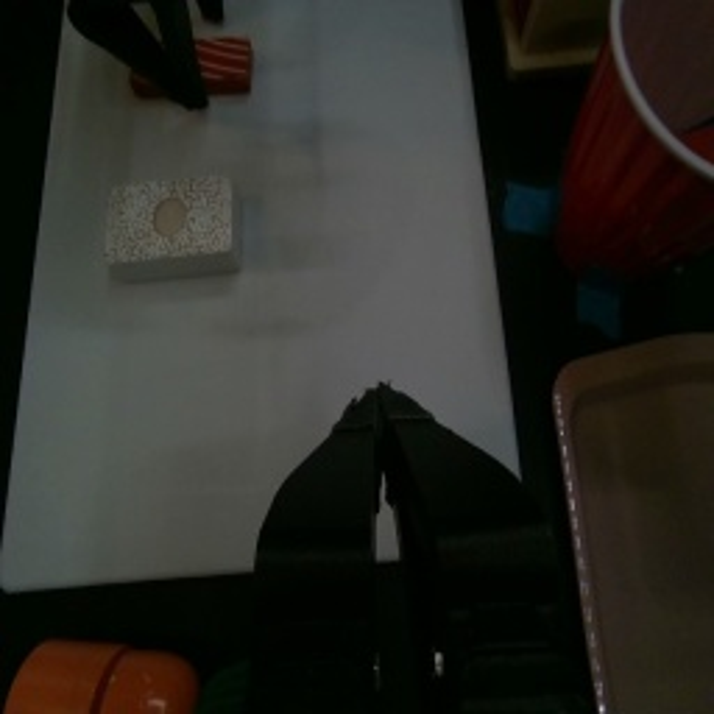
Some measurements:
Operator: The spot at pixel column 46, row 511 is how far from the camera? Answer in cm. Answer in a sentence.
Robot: Looking through the camera, the spot at pixel column 46, row 511 is about 21.9 cm away.
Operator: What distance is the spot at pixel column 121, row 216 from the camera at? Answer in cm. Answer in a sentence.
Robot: Relative to the camera, the spot at pixel column 121, row 216 sits at a depth of 23.4 cm.
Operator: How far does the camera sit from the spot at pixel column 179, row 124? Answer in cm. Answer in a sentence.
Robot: From where the picture was taken, the spot at pixel column 179, row 124 is about 27.1 cm away.
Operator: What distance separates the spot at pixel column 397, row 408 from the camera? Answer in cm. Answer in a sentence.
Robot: From where the picture was taken, the spot at pixel column 397, row 408 is about 12.3 cm away.
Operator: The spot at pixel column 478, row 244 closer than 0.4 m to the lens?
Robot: Yes
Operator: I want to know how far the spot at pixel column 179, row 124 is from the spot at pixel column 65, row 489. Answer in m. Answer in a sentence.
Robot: In the real scene, the spot at pixel column 179, row 124 and the spot at pixel column 65, row 489 are separated by 0.171 m, point to point.
